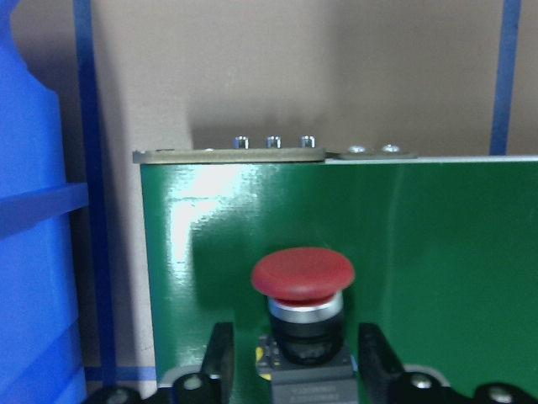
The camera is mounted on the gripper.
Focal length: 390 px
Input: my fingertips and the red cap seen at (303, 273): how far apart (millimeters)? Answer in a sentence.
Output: Measured at the fingertips, my distance to the red cap seen at (303, 273) is 30 mm.
